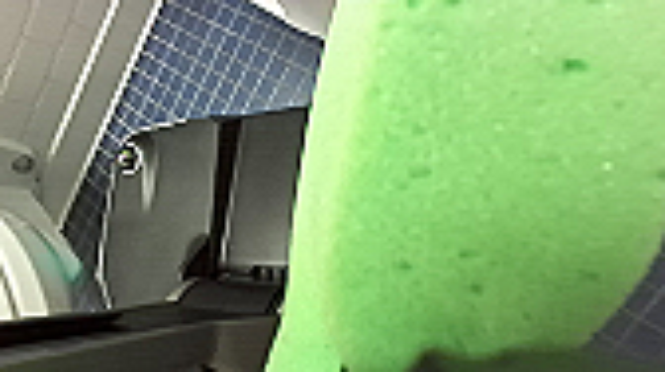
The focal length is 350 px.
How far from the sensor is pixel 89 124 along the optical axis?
0.997 m

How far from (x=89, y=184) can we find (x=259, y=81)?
25.57 inches

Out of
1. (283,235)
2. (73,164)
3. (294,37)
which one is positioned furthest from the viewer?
(73,164)

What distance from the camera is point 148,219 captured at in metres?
0.563

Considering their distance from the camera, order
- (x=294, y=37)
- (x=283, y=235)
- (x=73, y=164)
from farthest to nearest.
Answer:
(x=73, y=164), (x=294, y=37), (x=283, y=235)

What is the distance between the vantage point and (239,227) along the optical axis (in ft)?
1.734

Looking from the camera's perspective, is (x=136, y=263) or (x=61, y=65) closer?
(x=136, y=263)

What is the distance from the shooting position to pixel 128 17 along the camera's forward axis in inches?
36.33

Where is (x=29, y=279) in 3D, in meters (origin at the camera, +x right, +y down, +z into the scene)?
(-0.438, 0.134, 0.512)

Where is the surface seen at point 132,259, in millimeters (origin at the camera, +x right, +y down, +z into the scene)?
(-310, 114, 561)

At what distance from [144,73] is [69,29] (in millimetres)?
192

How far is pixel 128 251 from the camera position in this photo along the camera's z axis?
56.8 centimetres

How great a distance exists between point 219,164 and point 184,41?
57.9 centimetres

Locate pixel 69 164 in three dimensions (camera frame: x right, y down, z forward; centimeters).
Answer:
(-74.5, -7.3, 100.9)

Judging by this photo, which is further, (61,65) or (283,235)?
(61,65)

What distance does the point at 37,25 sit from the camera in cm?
78.8

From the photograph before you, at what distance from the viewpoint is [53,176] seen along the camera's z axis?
39.02 inches

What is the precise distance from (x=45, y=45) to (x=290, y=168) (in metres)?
0.750

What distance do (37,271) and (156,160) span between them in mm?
243

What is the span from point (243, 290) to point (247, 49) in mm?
653

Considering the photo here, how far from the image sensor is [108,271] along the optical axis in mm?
576

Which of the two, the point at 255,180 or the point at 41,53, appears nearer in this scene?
the point at 255,180

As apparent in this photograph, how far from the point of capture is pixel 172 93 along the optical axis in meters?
0.943
